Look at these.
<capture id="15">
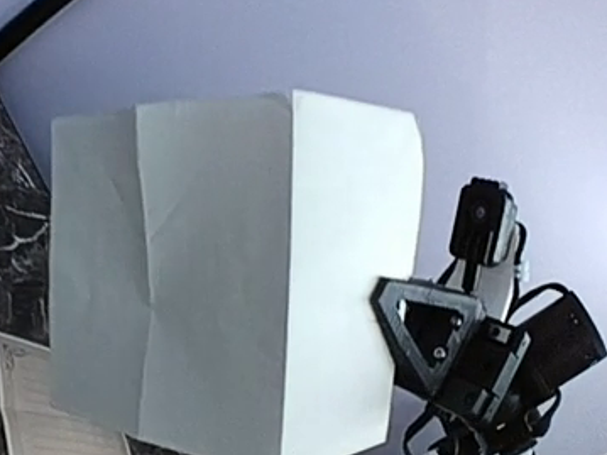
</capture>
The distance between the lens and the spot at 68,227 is 13 inches.
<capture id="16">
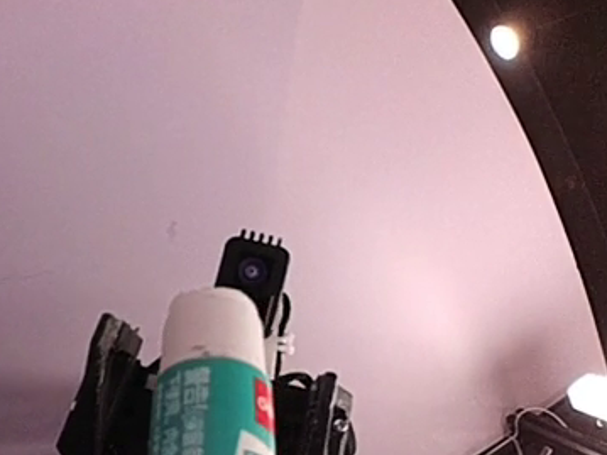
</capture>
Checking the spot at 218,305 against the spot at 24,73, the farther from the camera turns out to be the spot at 24,73.
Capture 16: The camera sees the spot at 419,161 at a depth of 33 inches.
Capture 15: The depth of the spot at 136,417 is 12 inches.
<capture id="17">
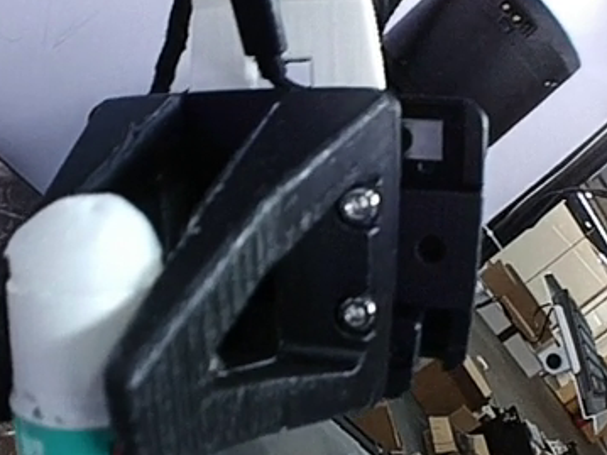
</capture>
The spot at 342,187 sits 4 inches from the camera.
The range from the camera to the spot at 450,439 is 129 inches.
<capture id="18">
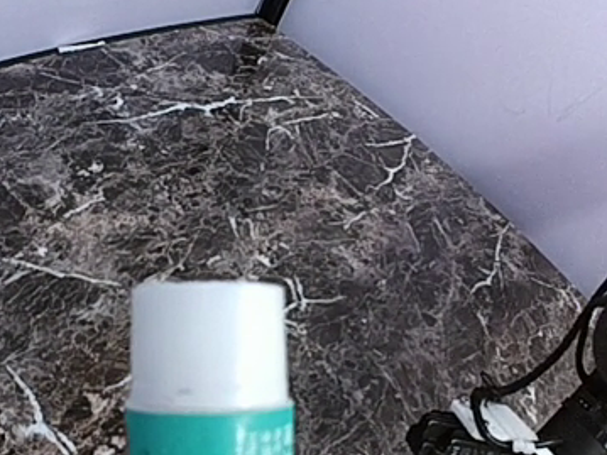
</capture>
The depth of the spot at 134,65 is 24 inches.
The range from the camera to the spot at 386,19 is 33 inches.
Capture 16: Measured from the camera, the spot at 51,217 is 29 inches away.
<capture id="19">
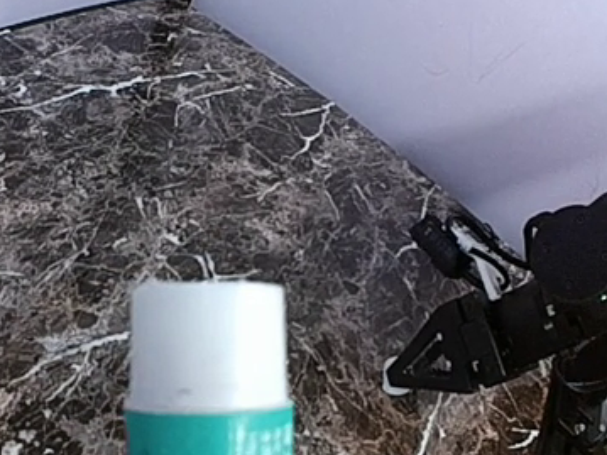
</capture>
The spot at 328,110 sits 30 inches from the camera.
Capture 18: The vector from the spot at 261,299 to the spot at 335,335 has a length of 16 inches.
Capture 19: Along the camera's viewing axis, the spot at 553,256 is 13 inches out.
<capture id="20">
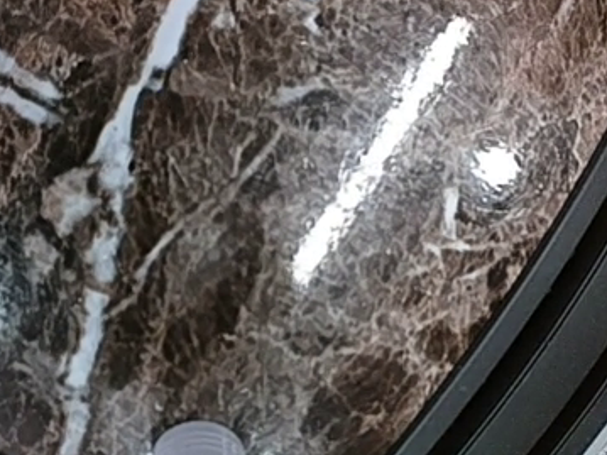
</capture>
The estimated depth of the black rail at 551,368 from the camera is 6 inches.
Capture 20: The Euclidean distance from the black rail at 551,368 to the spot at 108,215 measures 5 inches.
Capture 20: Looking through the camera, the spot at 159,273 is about 5 inches away.
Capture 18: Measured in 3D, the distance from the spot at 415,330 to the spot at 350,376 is 4 inches.
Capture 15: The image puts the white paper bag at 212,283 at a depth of 11 inches.
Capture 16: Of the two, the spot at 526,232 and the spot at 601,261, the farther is the spot at 601,261.
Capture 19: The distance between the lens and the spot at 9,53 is 21 inches.
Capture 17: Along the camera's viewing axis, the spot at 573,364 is 23 inches out.
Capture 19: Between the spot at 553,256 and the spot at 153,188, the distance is 13 inches.
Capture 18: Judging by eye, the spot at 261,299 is 3 inches from the camera.
